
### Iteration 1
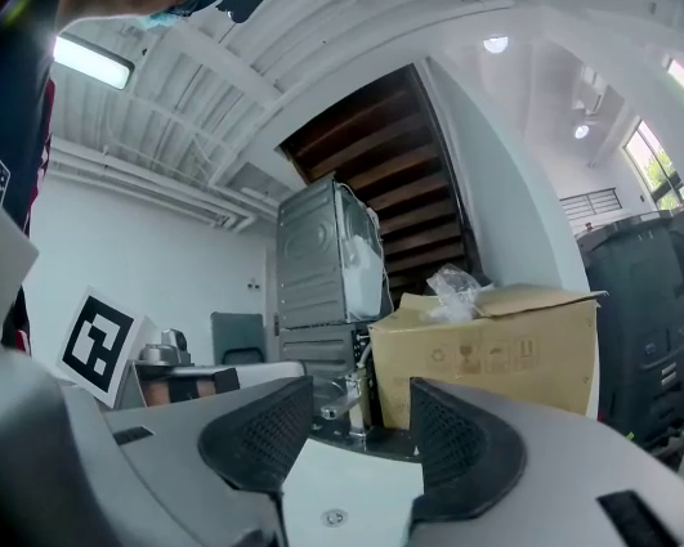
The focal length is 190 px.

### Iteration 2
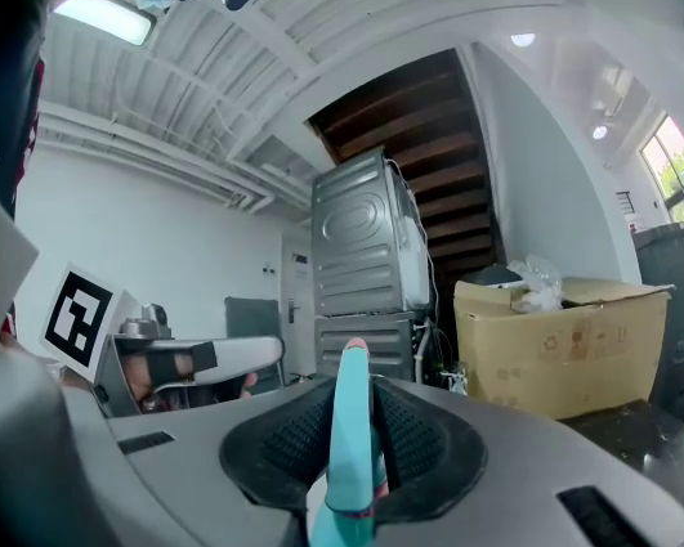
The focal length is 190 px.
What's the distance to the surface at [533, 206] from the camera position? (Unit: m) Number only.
1.41

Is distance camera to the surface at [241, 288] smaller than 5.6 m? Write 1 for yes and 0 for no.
1

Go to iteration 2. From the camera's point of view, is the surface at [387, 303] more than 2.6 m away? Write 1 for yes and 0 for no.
0

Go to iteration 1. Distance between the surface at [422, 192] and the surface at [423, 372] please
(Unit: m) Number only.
2.68

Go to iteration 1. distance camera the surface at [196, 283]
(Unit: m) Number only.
3.09

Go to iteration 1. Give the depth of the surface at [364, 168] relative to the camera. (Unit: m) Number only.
2.73

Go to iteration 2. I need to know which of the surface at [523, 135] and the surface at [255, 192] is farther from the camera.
surface at [255, 192]

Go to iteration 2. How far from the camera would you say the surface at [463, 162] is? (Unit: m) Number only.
2.28

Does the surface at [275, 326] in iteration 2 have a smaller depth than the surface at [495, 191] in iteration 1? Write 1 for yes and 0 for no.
0

